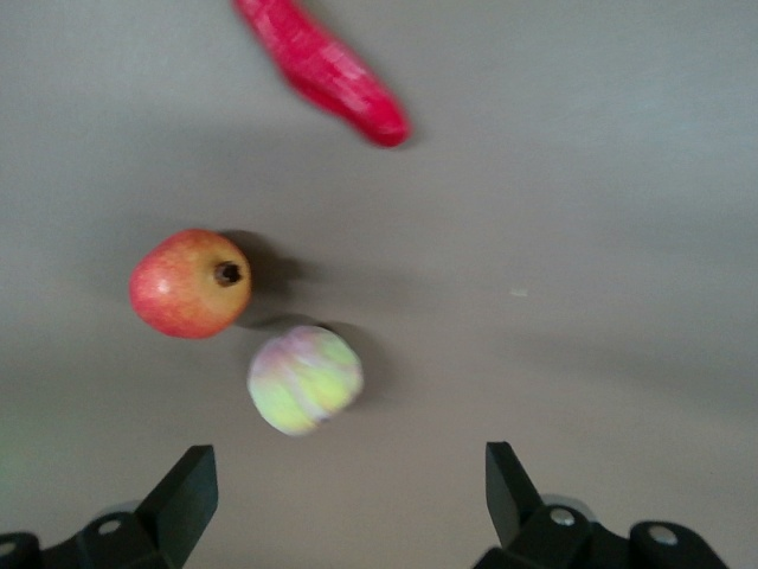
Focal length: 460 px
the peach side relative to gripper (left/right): left
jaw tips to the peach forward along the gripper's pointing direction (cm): 13.9
